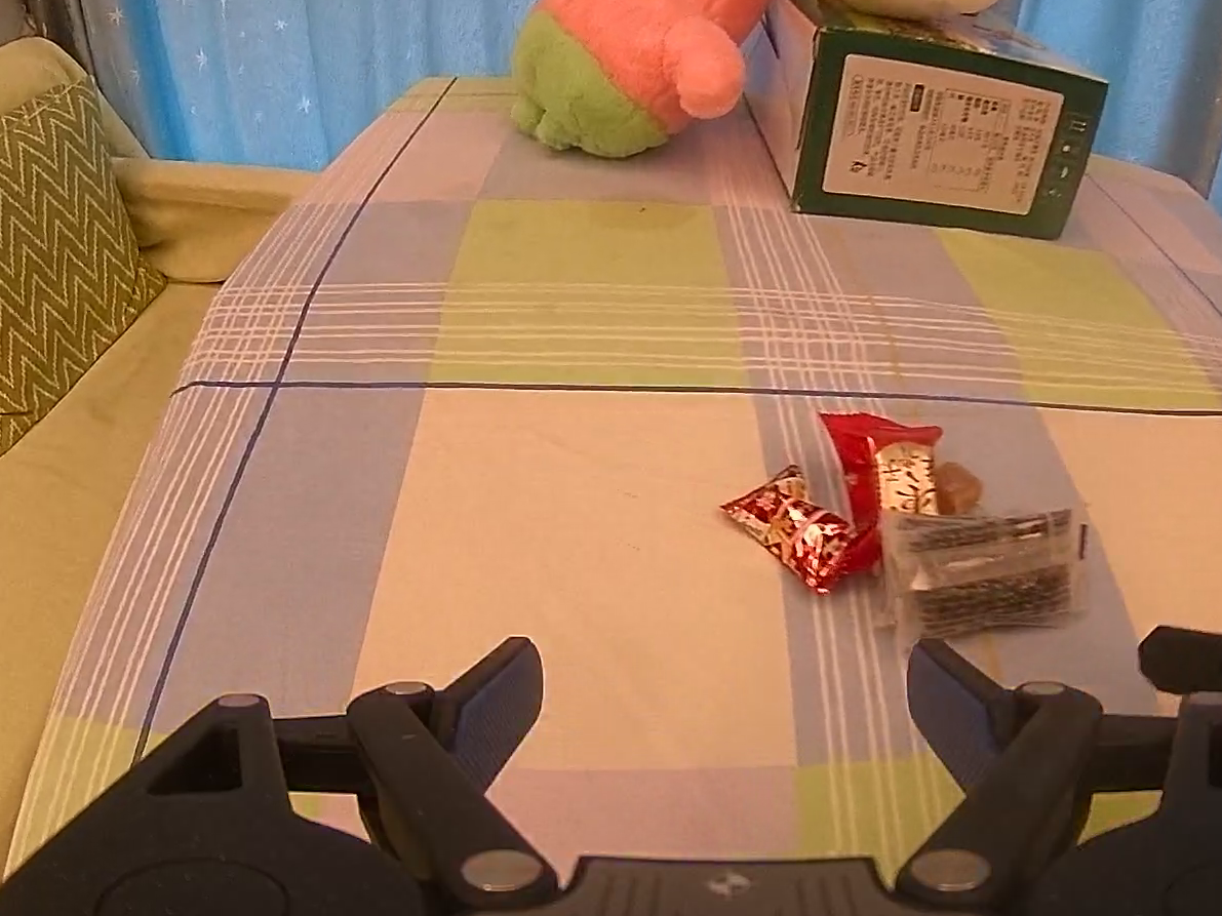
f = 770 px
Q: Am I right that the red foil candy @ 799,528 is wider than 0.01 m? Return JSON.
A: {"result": true}
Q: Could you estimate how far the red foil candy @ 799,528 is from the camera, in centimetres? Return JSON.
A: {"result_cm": 28.2}
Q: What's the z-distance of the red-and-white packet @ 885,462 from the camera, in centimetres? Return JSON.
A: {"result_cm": 28.2}
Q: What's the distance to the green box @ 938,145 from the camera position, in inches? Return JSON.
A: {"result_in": 17.7}
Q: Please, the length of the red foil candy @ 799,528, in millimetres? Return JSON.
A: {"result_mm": 47}
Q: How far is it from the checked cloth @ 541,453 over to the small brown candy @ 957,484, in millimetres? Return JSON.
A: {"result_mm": 173}
